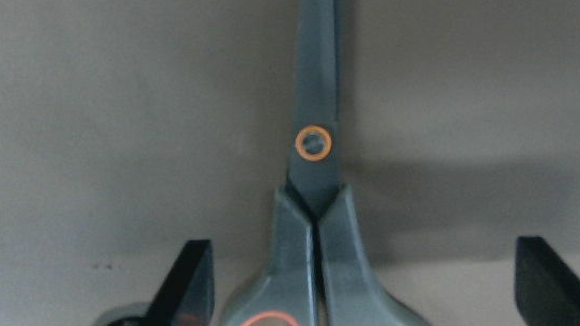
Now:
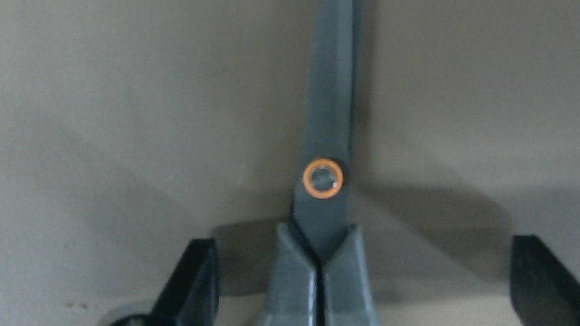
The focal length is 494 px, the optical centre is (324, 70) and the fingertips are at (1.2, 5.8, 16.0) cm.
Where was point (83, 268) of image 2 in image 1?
[106, 233]
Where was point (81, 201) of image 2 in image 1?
[100, 173]
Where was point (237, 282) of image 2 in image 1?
[239, 240]
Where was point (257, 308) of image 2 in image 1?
[259, 265]
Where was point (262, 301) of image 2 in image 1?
[262, 259]
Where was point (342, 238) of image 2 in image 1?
[334, 195]
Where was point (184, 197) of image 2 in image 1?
[190, 164]
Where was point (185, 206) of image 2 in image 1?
[191, 173]
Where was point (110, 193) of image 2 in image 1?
[125, 165]
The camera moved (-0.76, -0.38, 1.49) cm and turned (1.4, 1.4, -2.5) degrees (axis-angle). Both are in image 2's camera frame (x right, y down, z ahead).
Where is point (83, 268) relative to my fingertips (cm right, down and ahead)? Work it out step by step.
Match in image 1: (106, 233)
Lens distortion: small
Without the rotation = (106, 233) rotated by (-1.4, -1.4, 2.5) degrees = (82, 238)
Parallax in y = 238 - 268 = -30 px
Pixels from centre = 238 - 70 = 168 px
Depth = (focal length × move down - pixels from centre × move ahead) / parallax = (494 × (-0.38) - 168 × 1.49) / (-30) = (-187.72 - 250.32) / (-30) = -438.04 / (-30) = 14.6 cm
Right of the camera = (x - centre x) × depth / focal length = (83 - 324) × 14.6 / 494 = -7.1 cm
Down from the camera = (y - centre y) × depth / focal length = (268 - 70) × 14.6 / 494 = 5.9 cm
From the fingertips = (right, down, depth) - fingertips = (-7.1, 5.9, 14.6) - (1.2, 5.8, 16.0) = (-8.3, 0.1, -1.4) cm
Would the fingertips close on that exact spot? no
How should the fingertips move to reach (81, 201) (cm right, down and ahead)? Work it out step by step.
Match in image 1: (100, 173)
Lens distortion: small
Without the rotation = (100, 173) rotated by (-1.4, -1.4, 2.5) degrees = (79, 177)
Parallax in y = 177 - 201 = -24 px
Pixels from centre = 177 - 70 = 107 px
Depth = (focal length × move down - pixels from centre × move ahead) / parallax = (494 × (-0.38) - 107 × 1.49) / (-24) = (-187.72 - 159.43) / (-24) = -347.15 / (-24) = 14.5 cm
Right of the camera = (x - centre x) × depth / focal length = (81 - 324) × 14.5 / 494 = -7.1 cm
Down from the camera = (y - centre y) × depth / focal length = (201 - 70) × 14.5 / 494 = 3.8 cm
From the fingertips = (right, down, depth) - fingertips = (-7.1, 3.8, 14.5) - (1.2, 5.8, 16.0) = (-8.3, -2.0, -1.5) cm
Would the fingertips close on that exact spot? no
